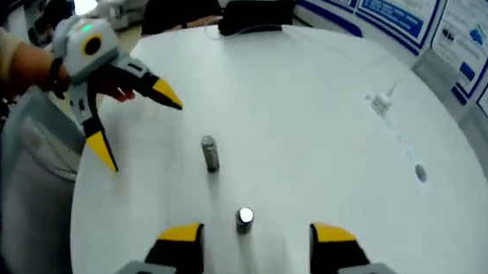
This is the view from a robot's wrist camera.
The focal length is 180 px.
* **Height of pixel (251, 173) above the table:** 0 mm
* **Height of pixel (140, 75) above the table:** 95 mm
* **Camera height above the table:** 202 mm
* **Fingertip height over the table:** 66 mm
